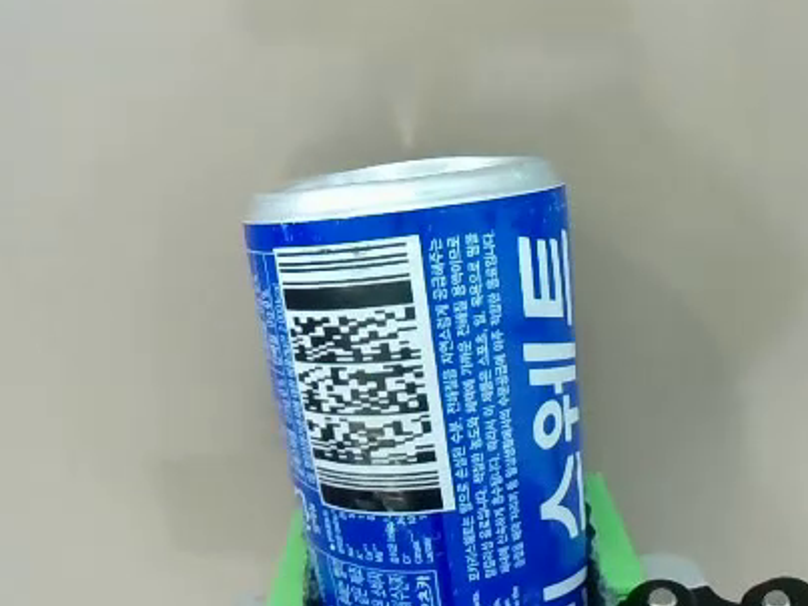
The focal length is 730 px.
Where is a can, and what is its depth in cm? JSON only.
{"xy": [414, 279], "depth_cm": 9.8}
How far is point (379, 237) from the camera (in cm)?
9.6
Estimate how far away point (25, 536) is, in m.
0.172
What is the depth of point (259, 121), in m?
0.147
